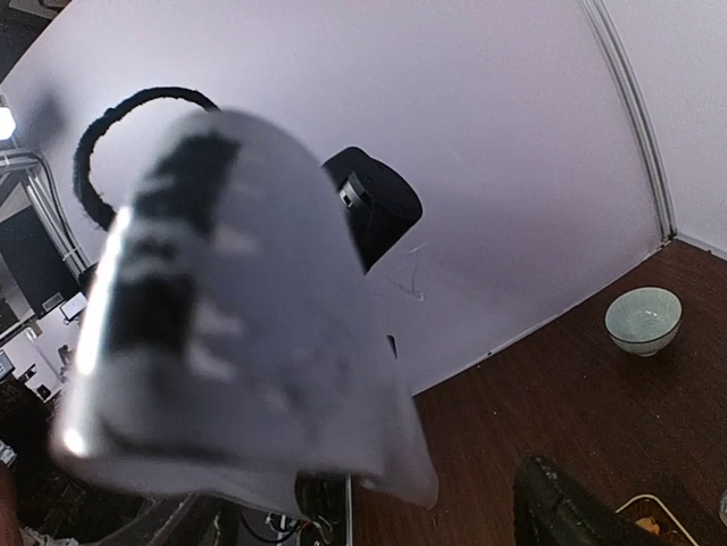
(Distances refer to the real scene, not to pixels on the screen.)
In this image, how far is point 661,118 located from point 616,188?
0.15 metres

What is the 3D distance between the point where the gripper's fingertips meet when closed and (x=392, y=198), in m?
0.18

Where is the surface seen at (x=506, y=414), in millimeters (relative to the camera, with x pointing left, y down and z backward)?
(-192, 201, -491)

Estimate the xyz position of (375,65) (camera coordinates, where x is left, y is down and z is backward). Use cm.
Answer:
(-0.9, -30.4, -51.8)

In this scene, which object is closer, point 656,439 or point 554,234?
point 656,439

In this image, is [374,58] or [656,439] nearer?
[656,439]

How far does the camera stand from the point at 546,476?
7.3 cm

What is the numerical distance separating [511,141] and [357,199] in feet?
1.45

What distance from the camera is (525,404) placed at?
0.49m

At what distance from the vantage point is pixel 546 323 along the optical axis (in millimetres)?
603

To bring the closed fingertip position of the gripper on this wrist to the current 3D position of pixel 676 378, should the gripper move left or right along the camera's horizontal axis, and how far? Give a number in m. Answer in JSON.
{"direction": "right", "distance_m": 0.383}

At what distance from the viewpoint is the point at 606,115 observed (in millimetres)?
548

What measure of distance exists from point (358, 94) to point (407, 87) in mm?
74

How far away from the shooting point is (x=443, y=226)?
604 mm

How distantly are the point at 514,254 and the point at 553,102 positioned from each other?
10.45 inches

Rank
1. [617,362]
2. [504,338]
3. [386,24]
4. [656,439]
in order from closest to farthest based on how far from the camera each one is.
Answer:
[656,439], [617,362], [386,24], [504,338]

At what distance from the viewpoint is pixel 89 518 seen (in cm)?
151.4

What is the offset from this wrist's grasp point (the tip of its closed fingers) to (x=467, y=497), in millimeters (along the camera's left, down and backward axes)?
(-119, 224, -315)

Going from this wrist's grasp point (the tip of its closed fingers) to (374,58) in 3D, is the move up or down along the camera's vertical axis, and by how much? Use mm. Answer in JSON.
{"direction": "up", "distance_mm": 368}

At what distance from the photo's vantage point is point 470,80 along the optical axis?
1.735 feet

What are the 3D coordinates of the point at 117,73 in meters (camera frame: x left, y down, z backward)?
(0.423, -0.331, -0.493)

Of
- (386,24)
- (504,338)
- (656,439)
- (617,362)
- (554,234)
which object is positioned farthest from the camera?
(504,338)

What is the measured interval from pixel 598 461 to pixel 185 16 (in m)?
0.84

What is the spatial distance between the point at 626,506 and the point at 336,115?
23.56 inches

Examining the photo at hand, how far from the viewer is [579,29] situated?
49.8cm

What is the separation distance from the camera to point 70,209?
566mm
